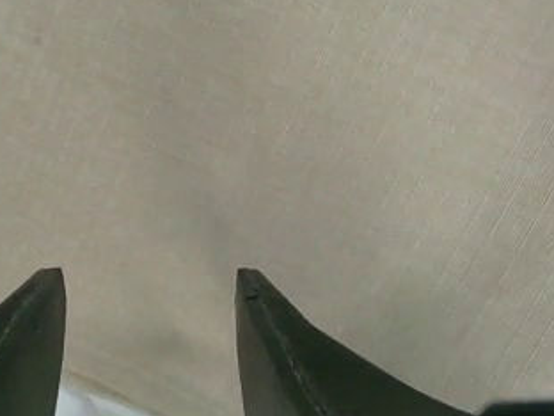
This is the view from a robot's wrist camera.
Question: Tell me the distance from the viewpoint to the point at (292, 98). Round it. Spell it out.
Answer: twenty-one centimetres

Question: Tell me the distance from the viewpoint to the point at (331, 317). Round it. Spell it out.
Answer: twenty-three centimetres

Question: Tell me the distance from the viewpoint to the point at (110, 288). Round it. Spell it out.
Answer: twenty-three centimetres

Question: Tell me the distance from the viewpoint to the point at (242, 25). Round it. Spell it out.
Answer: twenty-one centimetres

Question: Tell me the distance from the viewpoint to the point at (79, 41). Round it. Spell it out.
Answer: twenty centimetres

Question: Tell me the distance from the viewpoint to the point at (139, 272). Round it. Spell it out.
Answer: twenty-three centimetres

